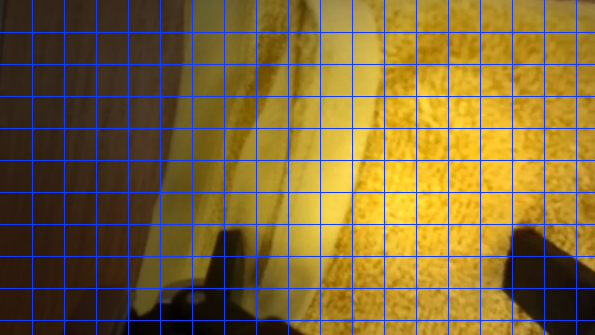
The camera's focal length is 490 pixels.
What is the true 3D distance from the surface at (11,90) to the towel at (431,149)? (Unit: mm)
145

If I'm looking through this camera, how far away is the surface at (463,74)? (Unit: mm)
146

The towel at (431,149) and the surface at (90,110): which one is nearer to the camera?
towel at (431,149)

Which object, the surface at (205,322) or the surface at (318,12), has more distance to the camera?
surface at (318,12)

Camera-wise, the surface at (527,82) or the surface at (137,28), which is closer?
surface at (527,82)

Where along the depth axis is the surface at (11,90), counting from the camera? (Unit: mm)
172

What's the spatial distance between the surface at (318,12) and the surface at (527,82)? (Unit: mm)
65

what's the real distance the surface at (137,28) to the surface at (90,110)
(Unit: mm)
34

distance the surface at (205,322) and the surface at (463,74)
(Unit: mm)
101

